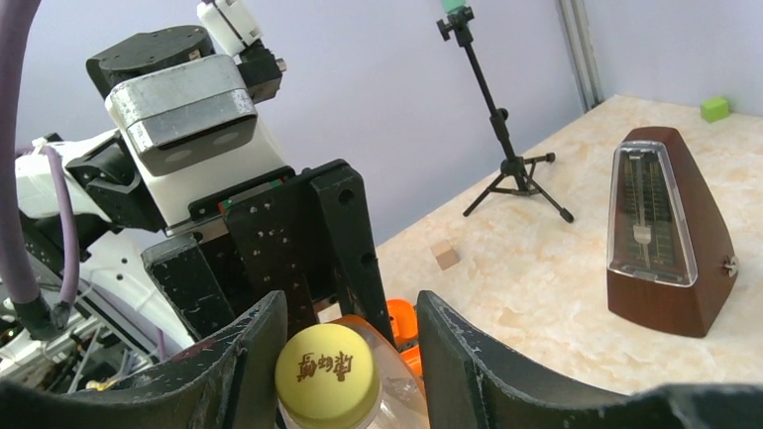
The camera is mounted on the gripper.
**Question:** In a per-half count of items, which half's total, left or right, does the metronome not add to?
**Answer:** left

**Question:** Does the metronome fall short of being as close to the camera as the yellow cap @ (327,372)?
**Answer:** yes

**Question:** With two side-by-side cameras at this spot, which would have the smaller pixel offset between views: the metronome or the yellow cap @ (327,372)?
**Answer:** the metronome

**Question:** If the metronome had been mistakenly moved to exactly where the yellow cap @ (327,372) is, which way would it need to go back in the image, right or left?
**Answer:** right

